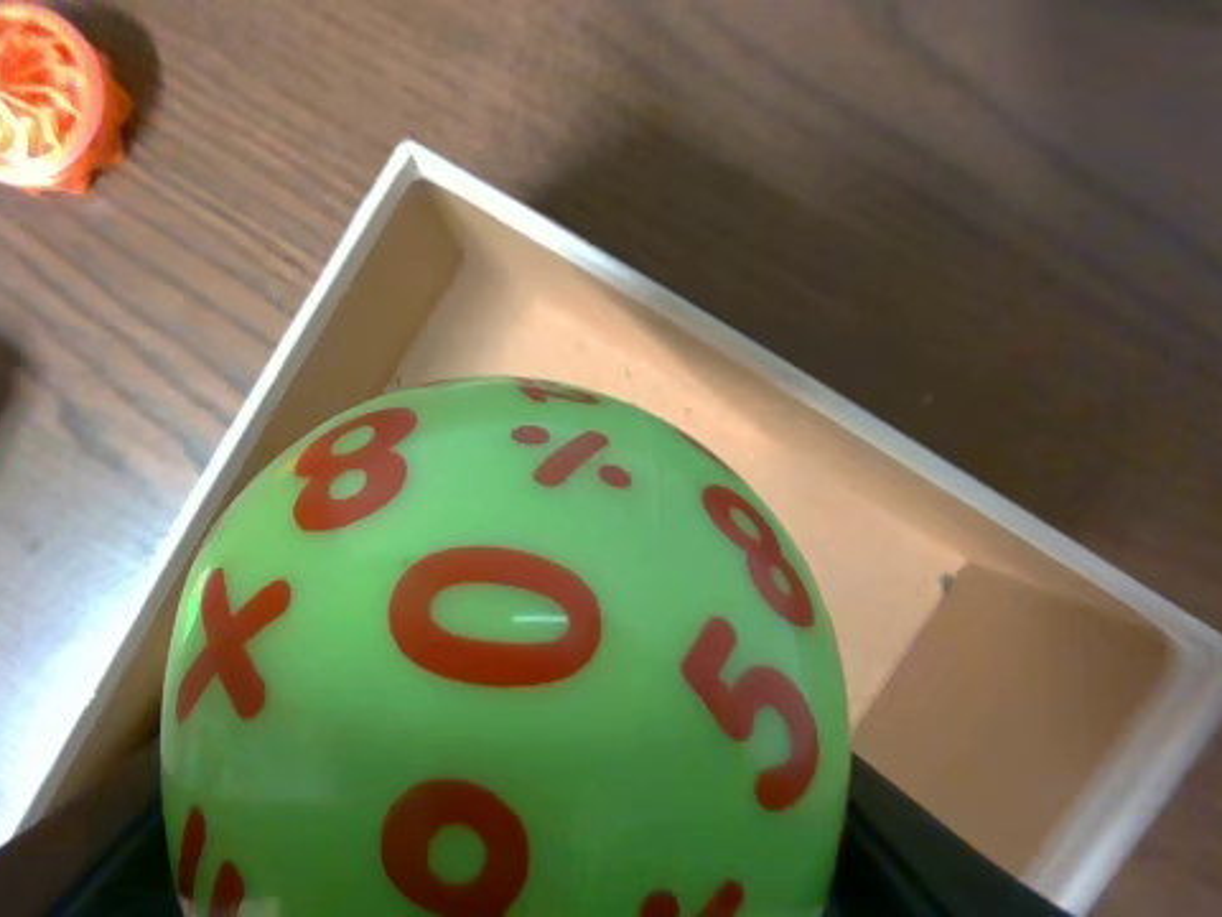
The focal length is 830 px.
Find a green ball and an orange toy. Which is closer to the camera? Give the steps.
Green ball: pixel (505, 704), depth: about 5.9 cm
Orange toy: pixel (26, 98), depth: about 24.2 cm
Depths: 5.9 < 24.2
Closer: green ball
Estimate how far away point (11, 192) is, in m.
0.269
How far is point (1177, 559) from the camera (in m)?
0.249
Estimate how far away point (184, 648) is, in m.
0.071
